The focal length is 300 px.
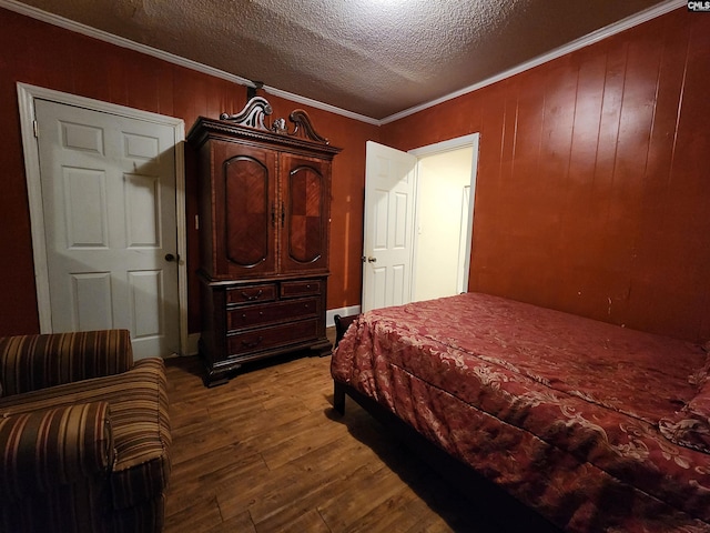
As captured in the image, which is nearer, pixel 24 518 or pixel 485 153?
pixel 24 518

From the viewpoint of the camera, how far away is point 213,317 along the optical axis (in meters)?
2.31

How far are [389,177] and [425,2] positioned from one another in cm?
152

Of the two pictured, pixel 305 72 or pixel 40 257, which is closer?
pixel 40 257

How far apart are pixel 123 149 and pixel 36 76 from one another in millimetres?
597

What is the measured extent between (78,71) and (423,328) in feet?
9.70

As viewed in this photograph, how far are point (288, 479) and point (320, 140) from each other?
2.47 m

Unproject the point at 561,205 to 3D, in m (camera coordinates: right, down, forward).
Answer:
(1.57, -0.46, 2.28)

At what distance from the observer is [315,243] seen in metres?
2.74

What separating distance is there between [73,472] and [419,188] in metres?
3.43

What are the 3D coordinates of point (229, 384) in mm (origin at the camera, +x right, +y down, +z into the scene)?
(-973, 913, 2322)

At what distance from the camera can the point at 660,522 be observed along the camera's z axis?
747 millimetres

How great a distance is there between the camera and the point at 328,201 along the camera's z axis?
2.76 meters

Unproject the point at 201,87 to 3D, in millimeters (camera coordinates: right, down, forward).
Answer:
(-1339, -1562, 2619)

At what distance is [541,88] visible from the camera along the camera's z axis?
2.35m

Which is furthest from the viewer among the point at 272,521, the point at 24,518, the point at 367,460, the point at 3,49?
the point at 3,49

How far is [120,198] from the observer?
7.84ft

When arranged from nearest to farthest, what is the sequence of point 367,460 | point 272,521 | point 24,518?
point 24,518 → point 272,521 → point 367,460

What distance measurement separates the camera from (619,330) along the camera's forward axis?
182 centimetres

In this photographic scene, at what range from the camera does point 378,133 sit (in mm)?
3842

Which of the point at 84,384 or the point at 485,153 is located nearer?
the point at 84,384

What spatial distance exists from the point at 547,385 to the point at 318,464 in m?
1.18

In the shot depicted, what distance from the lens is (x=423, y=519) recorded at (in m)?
1.29
